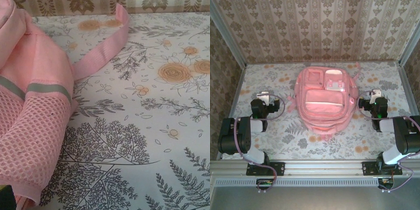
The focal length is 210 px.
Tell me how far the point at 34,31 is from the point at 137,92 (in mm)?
129

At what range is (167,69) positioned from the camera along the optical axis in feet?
0.877

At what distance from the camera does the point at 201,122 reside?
20.5 centimetres

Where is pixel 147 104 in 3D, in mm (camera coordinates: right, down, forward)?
(46, 0, 228)

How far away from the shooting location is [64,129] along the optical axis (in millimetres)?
168

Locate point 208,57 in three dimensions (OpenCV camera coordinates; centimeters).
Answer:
(13.9, -6.4, 27.8)

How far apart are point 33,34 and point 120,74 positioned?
0.109 metres

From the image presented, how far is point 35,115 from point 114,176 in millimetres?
81

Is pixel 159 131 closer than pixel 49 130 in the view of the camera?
No

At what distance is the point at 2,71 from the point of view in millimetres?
182

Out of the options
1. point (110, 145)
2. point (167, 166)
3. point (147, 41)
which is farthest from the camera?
point (147, 41)

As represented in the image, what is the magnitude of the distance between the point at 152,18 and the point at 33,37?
0.749 feet

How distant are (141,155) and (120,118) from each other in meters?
0.048

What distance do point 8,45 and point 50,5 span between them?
279mm

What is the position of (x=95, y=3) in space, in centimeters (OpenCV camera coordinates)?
(-1.8, -19.6, 41.7)

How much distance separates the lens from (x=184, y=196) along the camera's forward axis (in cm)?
15.8

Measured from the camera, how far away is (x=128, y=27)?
33.7 centimetres

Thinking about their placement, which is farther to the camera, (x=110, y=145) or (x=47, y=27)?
(x=47, y=27)

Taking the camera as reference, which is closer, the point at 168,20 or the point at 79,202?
the point at 79,202

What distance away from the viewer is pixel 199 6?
0.399 meters

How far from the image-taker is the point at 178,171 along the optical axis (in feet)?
0.567

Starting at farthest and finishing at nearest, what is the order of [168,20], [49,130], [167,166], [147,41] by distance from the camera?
[168,20], [147,41], [167,166], [49,130]

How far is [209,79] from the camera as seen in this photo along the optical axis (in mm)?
248
